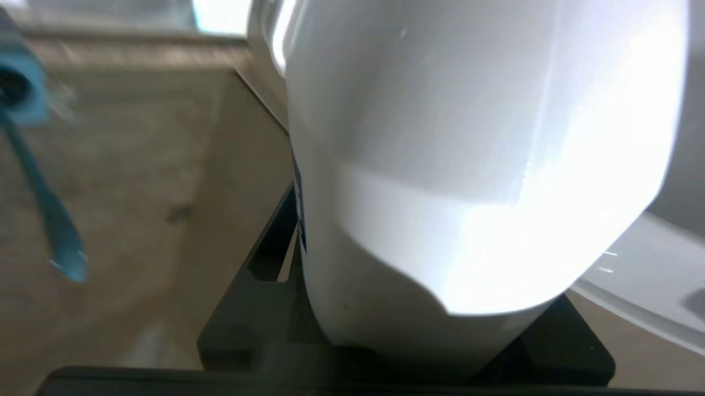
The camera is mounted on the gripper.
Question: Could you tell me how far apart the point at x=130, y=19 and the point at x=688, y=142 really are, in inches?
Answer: roughly 13.7 inches

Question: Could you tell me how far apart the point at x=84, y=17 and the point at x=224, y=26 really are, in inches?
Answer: roughly 3.8 inches

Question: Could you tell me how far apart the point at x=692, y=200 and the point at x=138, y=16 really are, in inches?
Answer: roughly 14.1 inches

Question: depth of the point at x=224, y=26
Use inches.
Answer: roughly 11.4 inches

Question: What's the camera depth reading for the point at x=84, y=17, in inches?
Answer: roughly 8.9 inches

